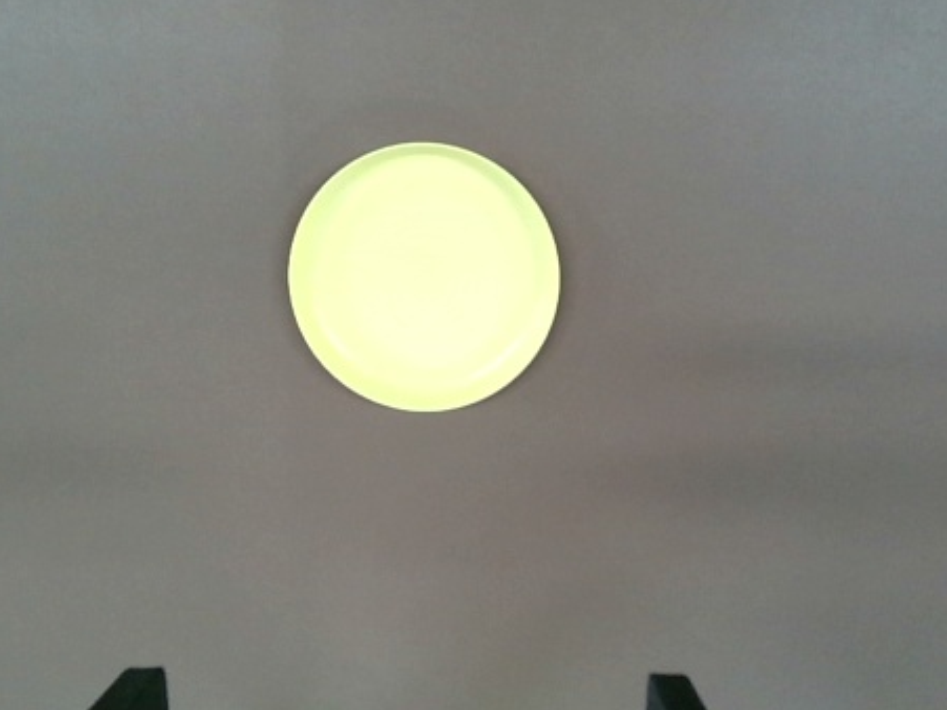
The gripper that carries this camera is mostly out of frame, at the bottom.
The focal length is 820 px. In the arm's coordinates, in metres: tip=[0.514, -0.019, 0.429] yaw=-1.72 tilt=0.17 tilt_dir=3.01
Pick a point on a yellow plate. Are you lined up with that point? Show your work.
Yellow plate: pixel (425, 280)
Spot straight below the gripper: (445, 311)
Offset right in the image ≈ -0.013 m
Offset up in the image ≈ 0.022 m
Image right, in the arm's axes = (cos(yaw), sin(yaw)) = (cos(-1.72), sin(-1.72)) = (-0.149, -0.989)
Image up, in the arm's axes = (-sin(yaw), cos(yaw)) = (0.989, -0.149)
Move = offset right * image right + offset up * image up = -0.013 * (-0.149, -0.989) + 0.022 * (0.989, -0.149) = (0.024, 0.010) m
Goal = tip + move = (0.514, -0.019) + (0.024, 0.010) = (0.538, -0.009) m
Length of the move = sqrt(0.024^2 + 0.010^2) = 0.026 m
Lined up (within 0.02 m)? 0.026 >= 0.02, so no
